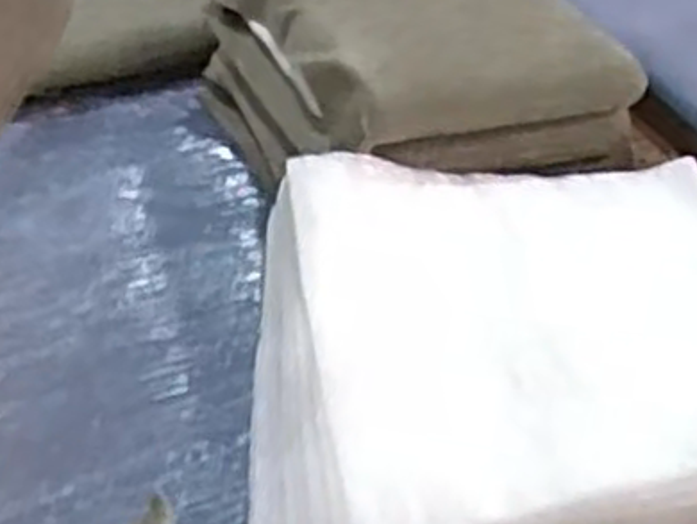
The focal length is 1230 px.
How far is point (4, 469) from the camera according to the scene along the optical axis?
1.169 m

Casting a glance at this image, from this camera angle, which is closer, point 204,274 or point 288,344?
point 288,344

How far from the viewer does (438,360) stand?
3.827 feet

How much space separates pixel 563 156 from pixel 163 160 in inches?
20.15

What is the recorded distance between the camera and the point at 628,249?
1.310 m

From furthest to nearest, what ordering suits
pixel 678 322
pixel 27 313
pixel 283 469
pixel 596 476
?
1. pixel 27 313
2. pixel 678 322
3. pixel 283 469
4. pixel 596 476

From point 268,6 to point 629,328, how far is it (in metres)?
0.658

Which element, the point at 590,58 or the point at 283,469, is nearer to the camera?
the point at 283,469

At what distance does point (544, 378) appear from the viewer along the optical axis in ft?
3.750

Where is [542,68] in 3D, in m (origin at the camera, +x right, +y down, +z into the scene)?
(0.233, -0.232, 1.451)

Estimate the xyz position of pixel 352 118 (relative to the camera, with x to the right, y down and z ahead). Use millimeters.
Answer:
(5, -158, 1355)

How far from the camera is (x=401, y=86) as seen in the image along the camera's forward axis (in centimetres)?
138.4

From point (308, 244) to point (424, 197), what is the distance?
15.6cm

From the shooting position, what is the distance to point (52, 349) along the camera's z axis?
1313 millimetres

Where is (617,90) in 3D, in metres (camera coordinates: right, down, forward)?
(0.329, -0.210, 1.473)

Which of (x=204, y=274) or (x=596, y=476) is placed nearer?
(x=596, y=476)

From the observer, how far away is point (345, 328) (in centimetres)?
119.1

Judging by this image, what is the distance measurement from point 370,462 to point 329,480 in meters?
0.037

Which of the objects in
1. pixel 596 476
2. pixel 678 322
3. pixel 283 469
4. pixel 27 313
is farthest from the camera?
pixel 27 313

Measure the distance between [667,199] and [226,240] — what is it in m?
0.520

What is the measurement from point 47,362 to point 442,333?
0.410 meters

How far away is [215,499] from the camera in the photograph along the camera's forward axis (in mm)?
1134

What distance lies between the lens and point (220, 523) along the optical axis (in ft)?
3.639
